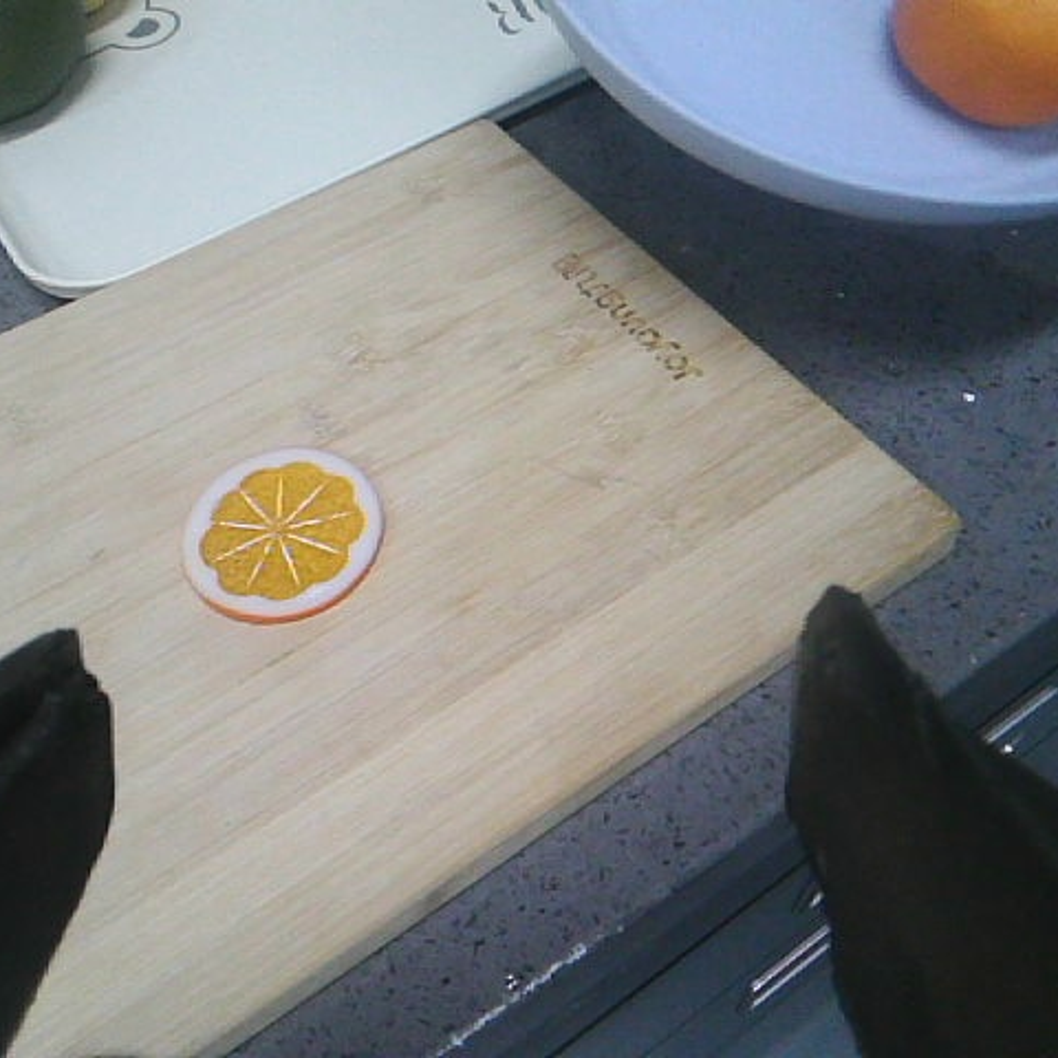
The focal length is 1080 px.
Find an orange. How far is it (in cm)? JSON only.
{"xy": [285, 527], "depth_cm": 30.6}
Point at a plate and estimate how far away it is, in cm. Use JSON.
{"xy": [790, 93], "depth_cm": 33.8}
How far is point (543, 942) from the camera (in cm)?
25.4
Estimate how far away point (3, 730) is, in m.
0.09
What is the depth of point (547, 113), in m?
0.44
